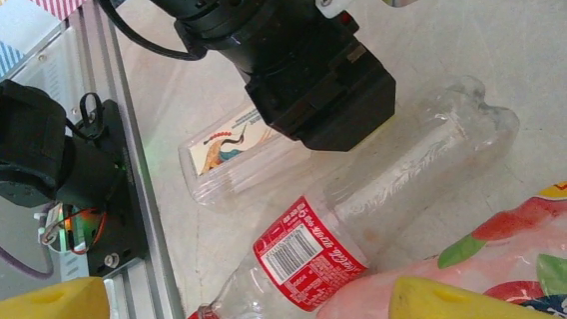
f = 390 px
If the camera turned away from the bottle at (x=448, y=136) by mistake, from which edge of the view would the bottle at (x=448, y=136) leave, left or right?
right
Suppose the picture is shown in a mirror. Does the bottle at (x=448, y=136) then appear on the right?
no
